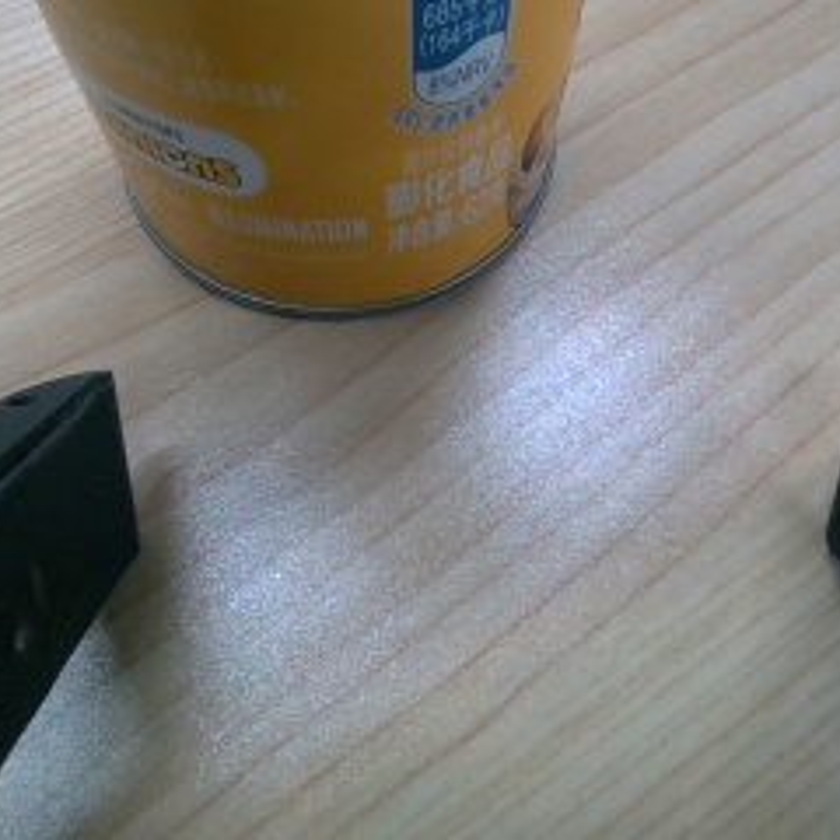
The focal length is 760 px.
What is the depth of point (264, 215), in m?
0.091
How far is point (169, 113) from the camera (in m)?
0.080
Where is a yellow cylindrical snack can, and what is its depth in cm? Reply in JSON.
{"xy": [323, 141], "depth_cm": 8.0}
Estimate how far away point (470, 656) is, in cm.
9.3
